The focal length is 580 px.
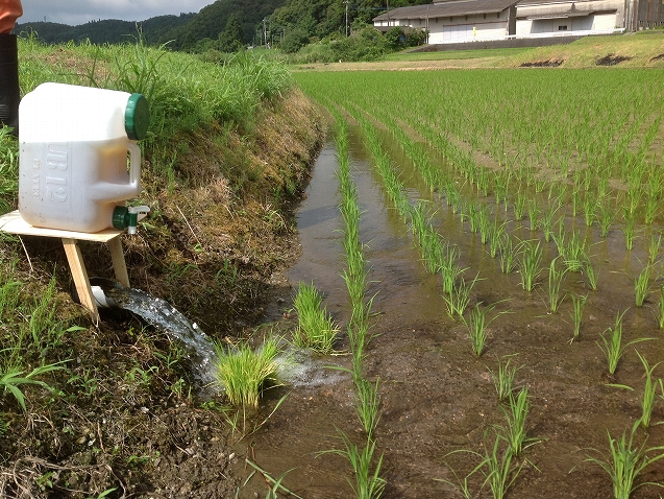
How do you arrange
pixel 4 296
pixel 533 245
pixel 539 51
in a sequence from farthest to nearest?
pixel 539 51, pixel 533 245, pixel 4 296

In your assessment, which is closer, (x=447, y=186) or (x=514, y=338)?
(x=514, y=338)

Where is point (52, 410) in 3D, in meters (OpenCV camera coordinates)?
(-0.91, 0.52, 1.88)

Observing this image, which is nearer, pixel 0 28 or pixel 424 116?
pixel 0 28

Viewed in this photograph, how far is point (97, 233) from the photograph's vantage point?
227 cm

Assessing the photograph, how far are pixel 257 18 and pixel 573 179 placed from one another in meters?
77.8

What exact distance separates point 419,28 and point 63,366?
39520 millimetres

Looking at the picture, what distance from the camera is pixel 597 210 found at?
15.2ft

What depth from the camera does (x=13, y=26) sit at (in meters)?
2.91

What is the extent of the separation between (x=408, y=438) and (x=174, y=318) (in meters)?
1.17

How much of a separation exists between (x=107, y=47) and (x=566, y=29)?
98.9 ft

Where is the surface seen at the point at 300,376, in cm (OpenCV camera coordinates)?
(-14, 58, 263)

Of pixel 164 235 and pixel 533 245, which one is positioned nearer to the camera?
pixel 164 235

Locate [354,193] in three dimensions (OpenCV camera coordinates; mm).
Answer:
(211, -513, 5312)

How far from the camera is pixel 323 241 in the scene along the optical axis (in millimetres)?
4543

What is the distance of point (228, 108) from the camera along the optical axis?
5.26 meters

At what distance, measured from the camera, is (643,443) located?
2017 millimetres

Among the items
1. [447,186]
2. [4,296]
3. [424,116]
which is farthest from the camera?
[424,116]

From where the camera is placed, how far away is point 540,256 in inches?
148

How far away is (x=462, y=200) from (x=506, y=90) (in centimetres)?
767

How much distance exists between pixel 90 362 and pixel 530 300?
2265 millimetres

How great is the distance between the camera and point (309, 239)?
15.2 feet

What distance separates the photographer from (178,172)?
3841mm
